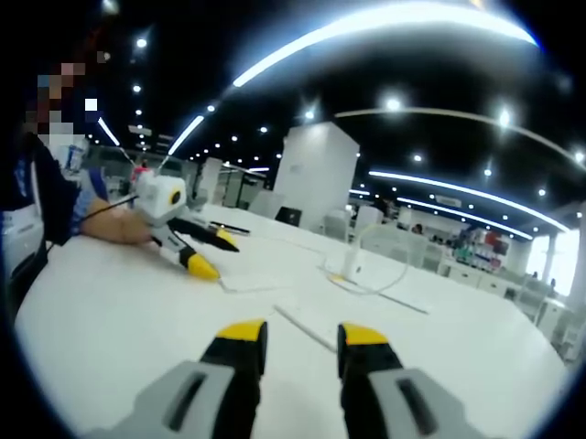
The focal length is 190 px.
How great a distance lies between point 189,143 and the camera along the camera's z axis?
454.0 cm

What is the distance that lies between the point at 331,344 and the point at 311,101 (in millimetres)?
3265

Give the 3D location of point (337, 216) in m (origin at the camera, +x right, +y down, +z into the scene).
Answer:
(0.547, -0.256, 2.752)

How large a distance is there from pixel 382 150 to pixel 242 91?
2991mm

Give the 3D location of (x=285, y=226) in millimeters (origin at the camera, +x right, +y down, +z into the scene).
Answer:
(-95, -50, 1275)

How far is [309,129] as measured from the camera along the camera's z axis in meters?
3.036

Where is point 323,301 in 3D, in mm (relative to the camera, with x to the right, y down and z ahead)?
(37, 105, 286)

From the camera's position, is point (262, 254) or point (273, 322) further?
point (262, 254)

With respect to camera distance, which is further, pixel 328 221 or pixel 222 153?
pixel 222 153

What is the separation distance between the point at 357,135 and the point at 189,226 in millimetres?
3816

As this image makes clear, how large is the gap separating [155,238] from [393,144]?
4013 mm

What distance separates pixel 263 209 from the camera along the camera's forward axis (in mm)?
1888

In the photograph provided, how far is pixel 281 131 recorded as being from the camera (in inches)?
146.73

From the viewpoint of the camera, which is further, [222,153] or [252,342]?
[222,153]

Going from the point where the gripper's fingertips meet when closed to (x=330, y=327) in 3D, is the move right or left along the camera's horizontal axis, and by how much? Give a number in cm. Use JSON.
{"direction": "right", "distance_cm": 2.7}

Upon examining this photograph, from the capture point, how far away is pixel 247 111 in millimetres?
3079

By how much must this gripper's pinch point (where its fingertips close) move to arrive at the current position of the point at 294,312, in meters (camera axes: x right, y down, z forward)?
(-0.018, 0.045, 0.105)

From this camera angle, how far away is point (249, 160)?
5.395 metres

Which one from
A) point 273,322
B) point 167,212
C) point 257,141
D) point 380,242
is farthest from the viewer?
point 257,141

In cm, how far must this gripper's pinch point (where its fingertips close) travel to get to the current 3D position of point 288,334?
7.9

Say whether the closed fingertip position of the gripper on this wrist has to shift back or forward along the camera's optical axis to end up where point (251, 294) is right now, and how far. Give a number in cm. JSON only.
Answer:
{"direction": "forward", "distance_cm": 12.4}

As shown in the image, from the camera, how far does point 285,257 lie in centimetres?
50.4

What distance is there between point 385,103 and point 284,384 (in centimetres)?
305.6

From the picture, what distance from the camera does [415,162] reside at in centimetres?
350.5

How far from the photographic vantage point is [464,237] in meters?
3.559

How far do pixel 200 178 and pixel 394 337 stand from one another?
639.4cm

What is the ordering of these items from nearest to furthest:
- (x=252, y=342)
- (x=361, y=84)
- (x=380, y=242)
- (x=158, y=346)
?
(x=252, y=342)
(x=158, y=346)
(x=380, y=242)
(x=361, y=84)
